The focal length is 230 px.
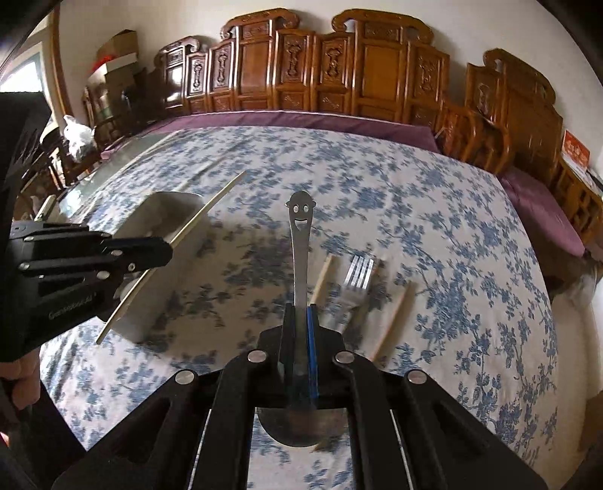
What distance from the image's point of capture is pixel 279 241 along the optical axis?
0.301 m

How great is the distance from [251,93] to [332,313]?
4.479 ft

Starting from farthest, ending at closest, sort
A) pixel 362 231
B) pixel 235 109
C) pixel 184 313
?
pixel 235 109 → pixel 362 231 → pixel 184 313

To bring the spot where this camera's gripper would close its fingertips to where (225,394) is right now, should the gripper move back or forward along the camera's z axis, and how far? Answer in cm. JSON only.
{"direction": "back", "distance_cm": 7.0}

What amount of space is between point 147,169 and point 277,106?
914 mm

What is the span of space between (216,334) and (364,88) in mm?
1214

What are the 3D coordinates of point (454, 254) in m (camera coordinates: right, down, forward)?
(0.218, -0.001, 0.276)

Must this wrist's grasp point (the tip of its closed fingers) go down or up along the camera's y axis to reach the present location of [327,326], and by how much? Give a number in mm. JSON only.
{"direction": "down", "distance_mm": 35}

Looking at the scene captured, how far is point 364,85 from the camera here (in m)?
0.899

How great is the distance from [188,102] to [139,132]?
414 mm

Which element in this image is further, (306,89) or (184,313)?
(306,89)

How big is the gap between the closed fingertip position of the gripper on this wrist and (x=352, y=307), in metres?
0.121

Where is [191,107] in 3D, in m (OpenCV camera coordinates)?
(-0.758, -1.027, 1.254)

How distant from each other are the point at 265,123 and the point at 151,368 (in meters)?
1.036

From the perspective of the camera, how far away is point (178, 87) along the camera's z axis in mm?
1189

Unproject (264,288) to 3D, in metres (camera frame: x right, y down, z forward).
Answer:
(-0.039, 0.038, 0.255)

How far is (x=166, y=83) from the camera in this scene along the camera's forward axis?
46.72 inches

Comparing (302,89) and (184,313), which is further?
(302,89)

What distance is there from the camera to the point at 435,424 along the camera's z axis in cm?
4.4

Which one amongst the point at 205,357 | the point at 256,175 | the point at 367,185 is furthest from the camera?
the point at 256,175

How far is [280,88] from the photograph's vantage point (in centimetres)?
103.8

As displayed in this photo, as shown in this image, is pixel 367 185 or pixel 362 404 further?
pixel 367 185

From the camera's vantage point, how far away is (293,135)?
54.0cm

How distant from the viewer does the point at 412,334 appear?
0.211 metres

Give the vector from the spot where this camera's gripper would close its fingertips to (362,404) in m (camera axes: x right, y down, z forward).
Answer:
(0.017, 0.007, -0.073)

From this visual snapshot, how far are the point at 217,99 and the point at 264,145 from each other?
108.9 centimetres

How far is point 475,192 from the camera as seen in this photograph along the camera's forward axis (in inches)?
14.99
